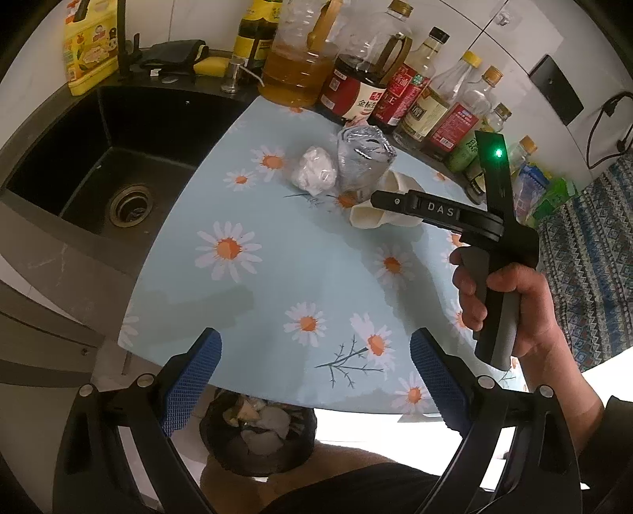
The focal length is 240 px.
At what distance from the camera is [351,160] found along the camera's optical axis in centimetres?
25.4

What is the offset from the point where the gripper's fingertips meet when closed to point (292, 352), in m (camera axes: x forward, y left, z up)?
(0.076, 0.022, -0.043)

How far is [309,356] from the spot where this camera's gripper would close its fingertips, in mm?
93

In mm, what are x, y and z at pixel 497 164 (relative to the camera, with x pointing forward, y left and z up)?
(152, -151, 84)

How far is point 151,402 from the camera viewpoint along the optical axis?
6.0 cm

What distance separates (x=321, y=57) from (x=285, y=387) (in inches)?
17.69

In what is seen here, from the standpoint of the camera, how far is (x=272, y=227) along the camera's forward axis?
0.251 meters

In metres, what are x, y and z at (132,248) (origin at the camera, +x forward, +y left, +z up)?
(0.189, 0.182, 0.016)

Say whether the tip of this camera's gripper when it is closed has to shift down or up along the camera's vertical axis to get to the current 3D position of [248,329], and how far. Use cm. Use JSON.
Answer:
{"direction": "down", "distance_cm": 2.2}

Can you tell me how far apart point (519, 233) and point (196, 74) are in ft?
1.857

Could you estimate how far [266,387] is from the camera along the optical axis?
0.610 feet

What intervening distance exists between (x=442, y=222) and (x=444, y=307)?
0.156 meters

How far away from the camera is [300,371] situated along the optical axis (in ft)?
0.660

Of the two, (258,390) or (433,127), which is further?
(433,127)

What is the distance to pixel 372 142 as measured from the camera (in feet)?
0.807

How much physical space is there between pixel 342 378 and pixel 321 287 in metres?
0.092

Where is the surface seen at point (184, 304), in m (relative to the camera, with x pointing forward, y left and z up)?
(0.190, 0.117, -0.035)

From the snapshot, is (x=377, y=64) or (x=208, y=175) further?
(x=377, y=64)

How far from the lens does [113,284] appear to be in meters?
0.170

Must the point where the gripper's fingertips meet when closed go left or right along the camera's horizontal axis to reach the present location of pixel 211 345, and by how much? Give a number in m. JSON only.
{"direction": "left", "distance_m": 0.049}

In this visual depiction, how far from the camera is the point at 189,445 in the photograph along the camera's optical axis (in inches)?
26.64

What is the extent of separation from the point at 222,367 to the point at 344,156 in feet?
0.807

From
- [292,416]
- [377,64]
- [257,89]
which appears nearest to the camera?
[377,64]

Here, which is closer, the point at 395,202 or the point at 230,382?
the point at 230,382

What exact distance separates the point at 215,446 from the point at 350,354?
1.358ft

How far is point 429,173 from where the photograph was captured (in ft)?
1.360

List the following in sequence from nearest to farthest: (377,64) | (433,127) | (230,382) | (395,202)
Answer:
(230,382) < (395,202) < (377,64) < (433,127)
